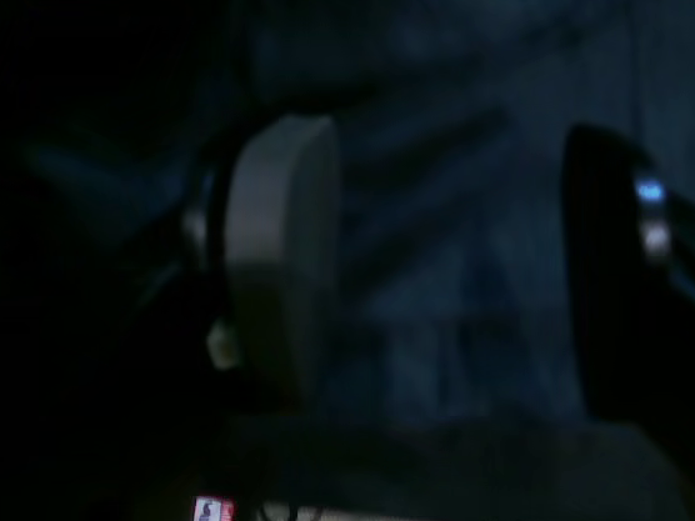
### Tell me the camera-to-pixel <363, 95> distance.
About 17.8 cm

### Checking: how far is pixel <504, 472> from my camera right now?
About 19.7 cm

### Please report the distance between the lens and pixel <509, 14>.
About 17.3 cm

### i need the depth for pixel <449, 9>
About 17.3 cm

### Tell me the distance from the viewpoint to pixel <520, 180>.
About 18.0 cm

